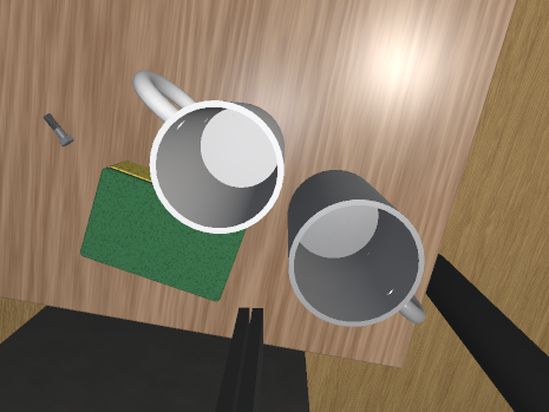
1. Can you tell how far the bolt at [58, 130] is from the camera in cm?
29.4
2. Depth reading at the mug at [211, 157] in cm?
29.9
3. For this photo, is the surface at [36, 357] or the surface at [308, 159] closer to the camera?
surface at [308, 159]
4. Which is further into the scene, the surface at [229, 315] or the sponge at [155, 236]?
surface at [229, 315]
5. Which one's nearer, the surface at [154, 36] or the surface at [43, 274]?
surface at [154, 36]
